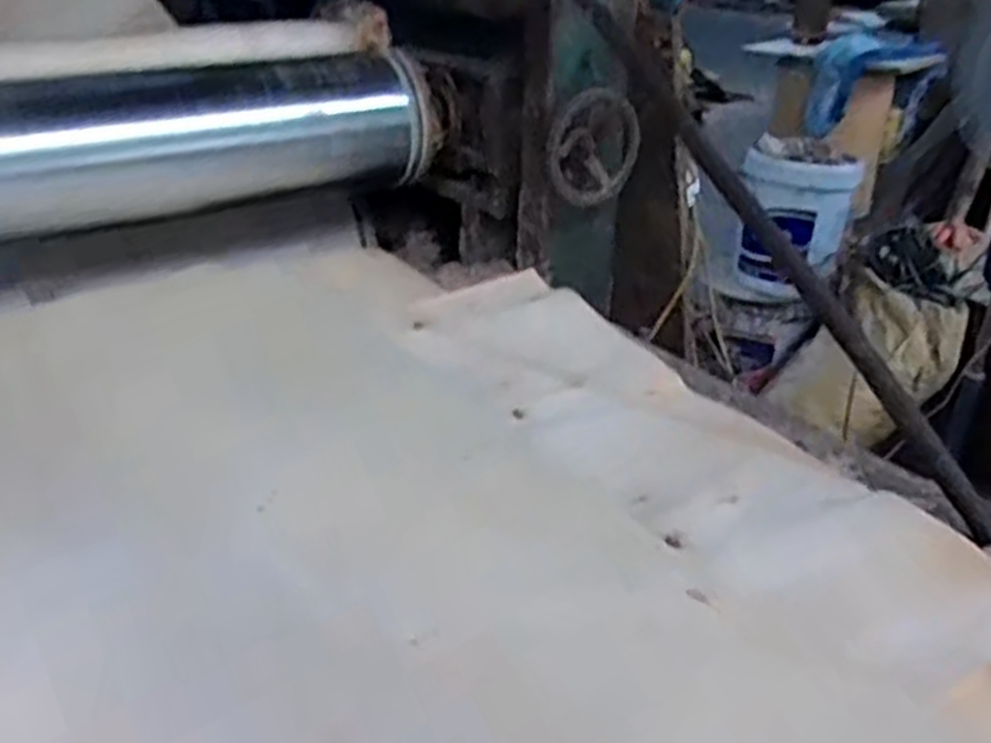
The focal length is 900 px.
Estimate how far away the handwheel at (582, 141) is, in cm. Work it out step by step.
Endpoints: (593, 87), (592, 206)
Physical size ≈ 17.3 cm
Apparent size = √((593 − 592)² + (206 − 87)²) = 119 px
Distance from the camera = focal length × physical size ÷ apparent size = 900 × 17.3 ÷ 119 = 130.8 cm
